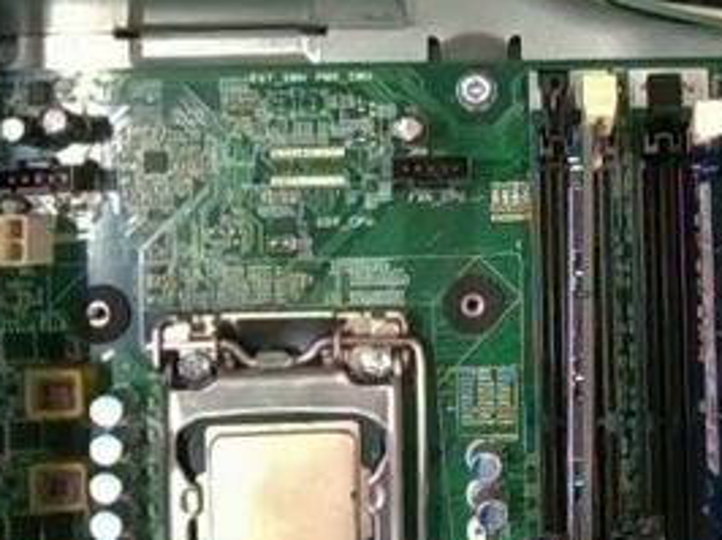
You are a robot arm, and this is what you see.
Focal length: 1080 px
- what is distance of the surface at (720, 226) to the camera
- about 19.7 cm
- Given 13 cm, is the processor socket at (286, 503) nearer the camera than that?
- nope
- The motherboard at (337, 202) is how far from the camera?
- about 22.2 cm
- At what distance from the camera does the surface at (441, 535) appear?
- about 22.2 cm
- what depth is the surface at (33, 259) at
- about 22.8 cm
